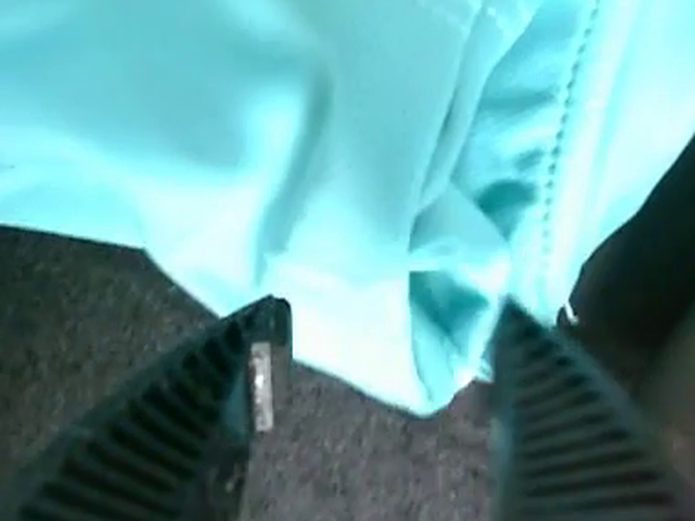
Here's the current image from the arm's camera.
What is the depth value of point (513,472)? 9.6 cm
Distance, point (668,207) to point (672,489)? 11.1 cm
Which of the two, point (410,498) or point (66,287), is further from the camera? point (410,498)
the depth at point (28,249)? 18.6 cm
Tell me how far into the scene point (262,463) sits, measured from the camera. 21.1 cm
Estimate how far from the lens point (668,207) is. 19.2 cm
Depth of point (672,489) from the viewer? 9.4 cm
